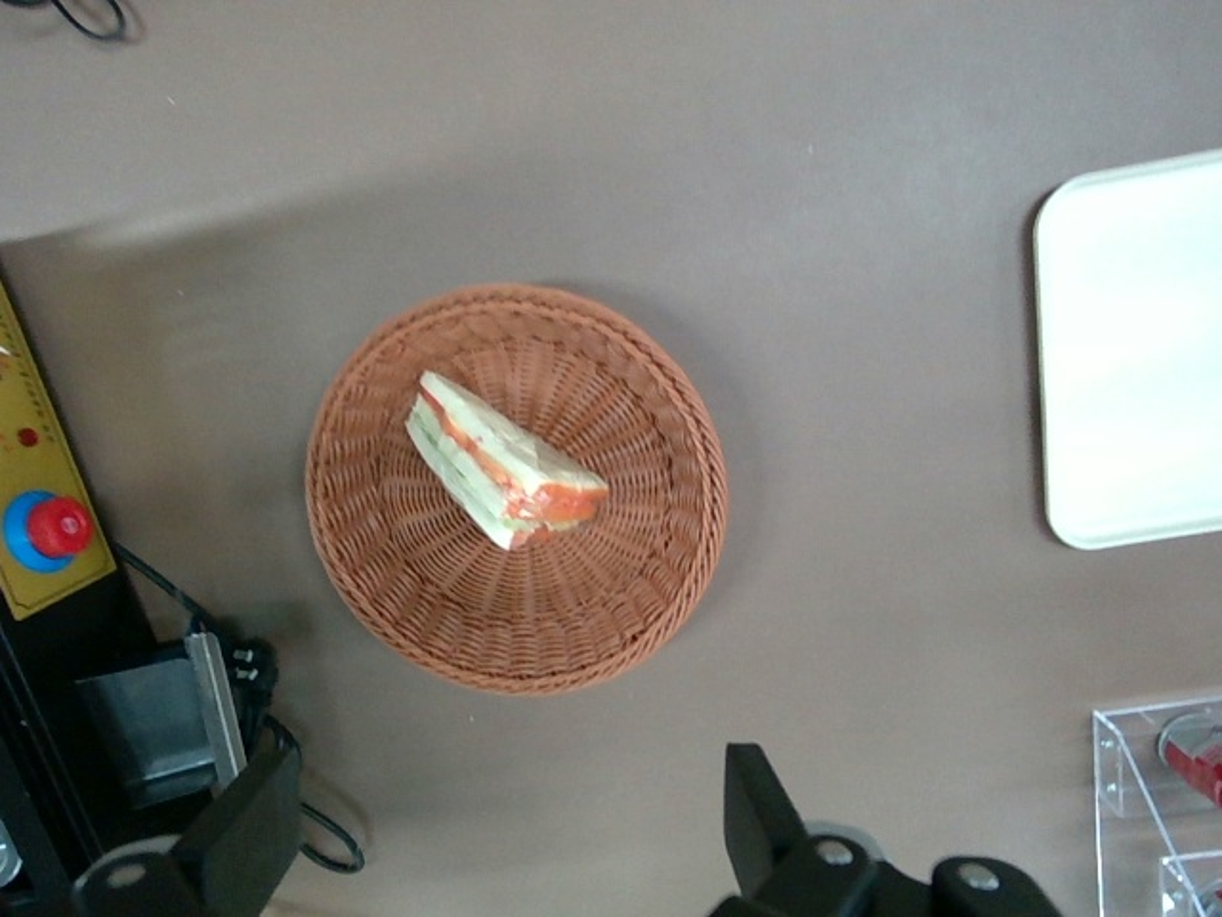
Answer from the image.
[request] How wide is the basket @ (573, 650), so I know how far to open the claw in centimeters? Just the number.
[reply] 28.9
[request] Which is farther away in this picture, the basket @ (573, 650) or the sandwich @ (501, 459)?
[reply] basket
